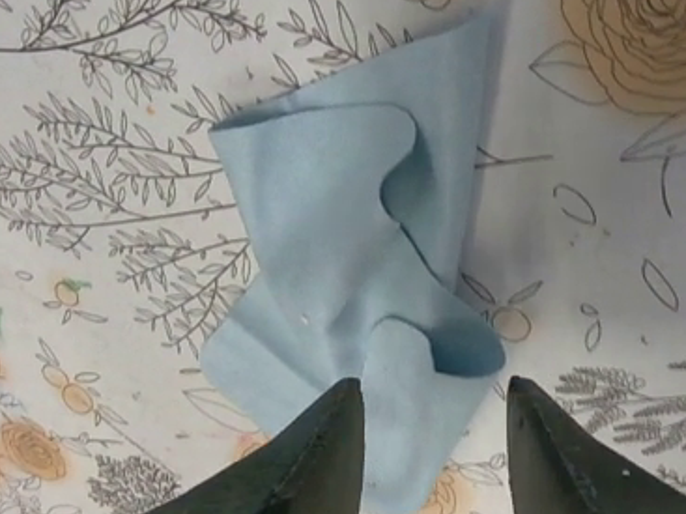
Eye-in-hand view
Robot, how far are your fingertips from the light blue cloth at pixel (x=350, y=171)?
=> I estimate 52 millimetres.
